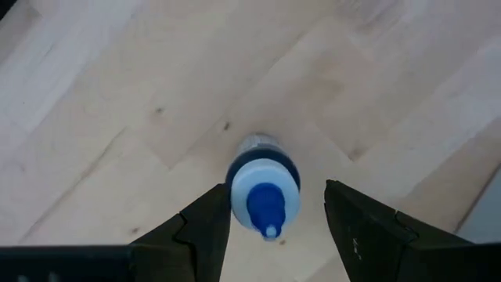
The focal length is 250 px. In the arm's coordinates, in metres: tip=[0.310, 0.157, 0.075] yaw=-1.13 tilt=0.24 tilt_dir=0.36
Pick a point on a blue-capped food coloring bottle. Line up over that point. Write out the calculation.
Blue-capped food coloring bottle: at (263, 188)
Where the gripper would land: (276, 187)
Offset right in the image ≈ -0.006 m
Offset up in the image ≈ 0.002 m
Image right, in the arm's axes = (cos(yaw), sin(yaw)) = (cos(-1.13), sin(-1.13)) = (0.427, -0.904)
Image up, in the arm's axes = (-sin(yaw), cos(yaw)) = (0.904, 0.427)
Move = offset right × image right + offset up × image up = -0.006 × (0.427, -0.904) + 0.002 × (0.904, 0.427) = (-0.001, 0.006) m
Target = tip + move = (0.310, 0.157) + (-0.001, 0.006) = (0.309, 0.163) m
Length of the move = √((-0.001)² + 0.006²) = 0.006 m
Lined up before moving (within 0.02 m)? 0.006 < 0.02, so yes
